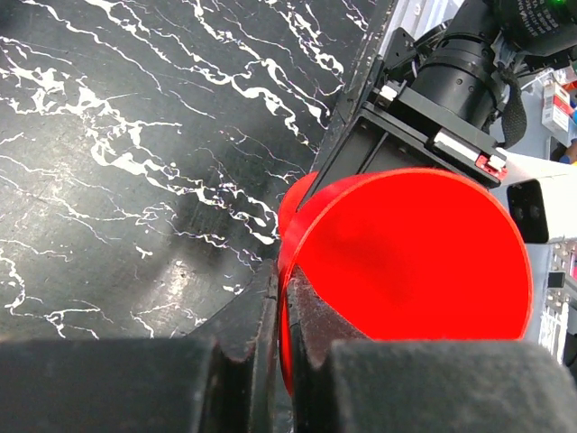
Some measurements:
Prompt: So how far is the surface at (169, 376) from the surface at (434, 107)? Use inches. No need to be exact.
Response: Roughly 10 inches.

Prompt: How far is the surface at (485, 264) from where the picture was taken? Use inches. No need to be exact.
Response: The camera is 5 inches from the surface at (485, 264).

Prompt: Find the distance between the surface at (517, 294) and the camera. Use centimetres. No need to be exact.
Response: That's 12 centimetres.

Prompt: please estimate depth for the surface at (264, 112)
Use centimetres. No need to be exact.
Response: That's 46 centimetres.

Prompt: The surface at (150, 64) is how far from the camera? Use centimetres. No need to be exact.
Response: The camera is 39 centimetres from the surface at (150, 64).

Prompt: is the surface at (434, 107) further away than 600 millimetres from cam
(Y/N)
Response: N

